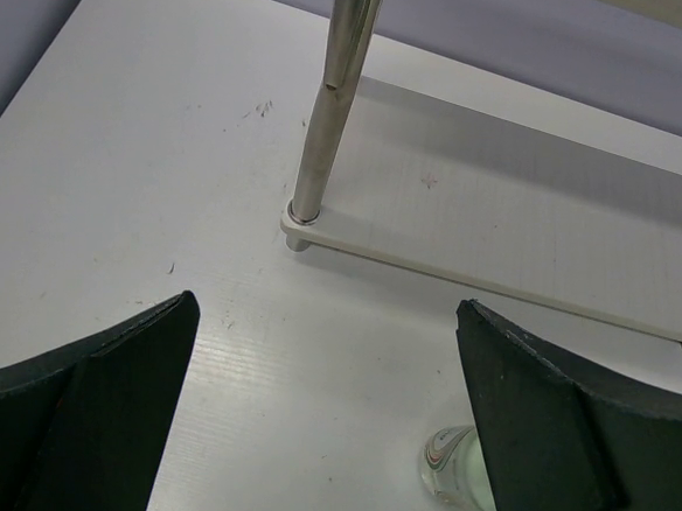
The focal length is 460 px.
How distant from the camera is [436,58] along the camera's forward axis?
0.600 m

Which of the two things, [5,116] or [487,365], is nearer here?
[487,365]

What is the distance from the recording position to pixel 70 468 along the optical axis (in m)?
0.083

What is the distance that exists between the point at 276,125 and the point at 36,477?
48.0cm

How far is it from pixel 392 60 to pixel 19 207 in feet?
1.486

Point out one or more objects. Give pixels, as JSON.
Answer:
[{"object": "clear bottle", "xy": [457, 473]}]

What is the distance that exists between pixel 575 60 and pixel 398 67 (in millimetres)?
222

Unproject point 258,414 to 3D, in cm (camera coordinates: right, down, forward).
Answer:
(-7.3, 14.1, 40.3)

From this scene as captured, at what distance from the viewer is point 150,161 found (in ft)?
1.553

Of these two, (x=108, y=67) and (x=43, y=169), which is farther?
(x=108, y=67)

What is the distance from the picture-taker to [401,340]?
45.2cm

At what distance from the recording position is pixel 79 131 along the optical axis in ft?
1.547

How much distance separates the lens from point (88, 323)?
15.94 inches

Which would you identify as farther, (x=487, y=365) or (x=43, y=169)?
(x=43, y=169)

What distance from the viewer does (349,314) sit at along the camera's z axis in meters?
0.452

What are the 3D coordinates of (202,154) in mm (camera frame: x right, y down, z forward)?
(-147, -108, 487)

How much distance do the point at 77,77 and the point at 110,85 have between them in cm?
3.5

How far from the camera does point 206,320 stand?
0.425m
